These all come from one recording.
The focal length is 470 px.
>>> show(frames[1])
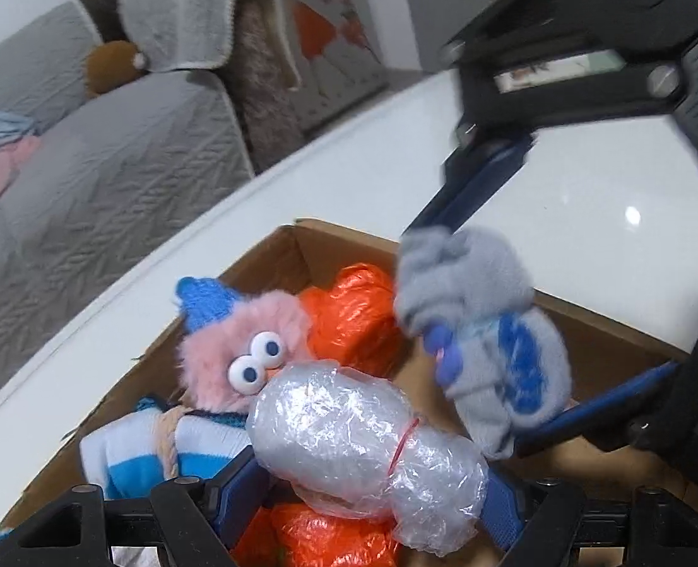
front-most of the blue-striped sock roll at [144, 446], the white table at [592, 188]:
blue-striped sock roll
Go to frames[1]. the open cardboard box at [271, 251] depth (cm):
24.2
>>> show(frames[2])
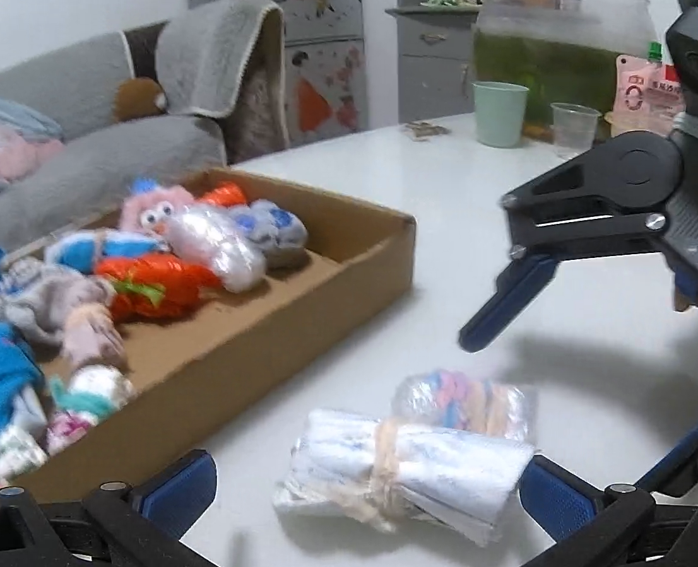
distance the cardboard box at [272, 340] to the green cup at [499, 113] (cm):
49.9
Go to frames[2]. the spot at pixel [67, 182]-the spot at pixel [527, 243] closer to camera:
spot at pixel [527, 243]
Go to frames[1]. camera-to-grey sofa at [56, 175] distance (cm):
86.2
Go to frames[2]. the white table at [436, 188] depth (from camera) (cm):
46.7
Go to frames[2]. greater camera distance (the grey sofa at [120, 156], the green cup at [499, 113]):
grey sofa
